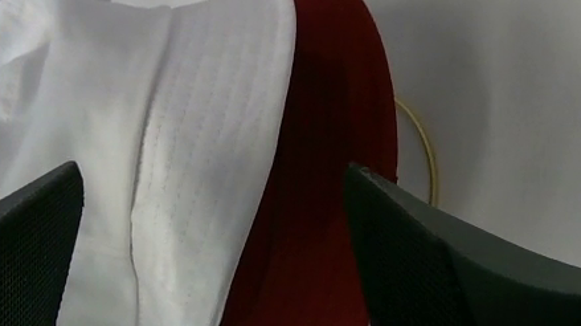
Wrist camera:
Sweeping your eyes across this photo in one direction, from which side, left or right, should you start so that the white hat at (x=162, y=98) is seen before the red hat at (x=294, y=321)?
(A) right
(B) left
B

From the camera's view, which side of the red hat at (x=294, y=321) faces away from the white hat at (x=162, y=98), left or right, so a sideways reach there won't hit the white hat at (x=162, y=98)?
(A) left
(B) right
B

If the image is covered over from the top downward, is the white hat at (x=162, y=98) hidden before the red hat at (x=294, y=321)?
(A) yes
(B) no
A

